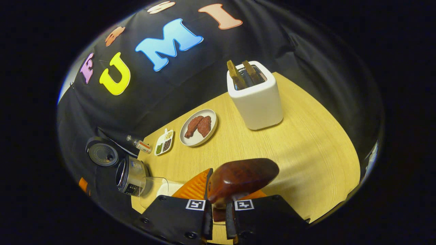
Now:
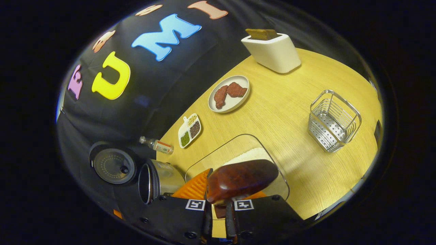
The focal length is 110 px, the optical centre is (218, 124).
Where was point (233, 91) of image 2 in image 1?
[202, 127]
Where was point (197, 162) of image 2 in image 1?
[160, 171]
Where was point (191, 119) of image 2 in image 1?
[169, 134]
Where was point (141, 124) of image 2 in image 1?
[135, 120]
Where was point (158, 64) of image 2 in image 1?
[155, 74]
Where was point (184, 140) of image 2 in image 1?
[158, 149]
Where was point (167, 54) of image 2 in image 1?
[164, 66]
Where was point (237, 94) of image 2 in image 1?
[202, 132]
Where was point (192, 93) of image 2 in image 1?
[181, 106]
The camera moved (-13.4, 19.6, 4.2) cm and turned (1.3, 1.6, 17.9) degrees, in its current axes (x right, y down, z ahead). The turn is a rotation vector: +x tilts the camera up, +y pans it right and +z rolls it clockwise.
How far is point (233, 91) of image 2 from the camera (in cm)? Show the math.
Same point in image 1: (202, 127)
Lens distortion: too large to triangulate
Depth ≈ 41.7 cm
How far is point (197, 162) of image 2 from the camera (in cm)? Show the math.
Same point in image 1: (160, 171)
Lens distortion: too large to triangulate
Depth ≈ 39.7 cm
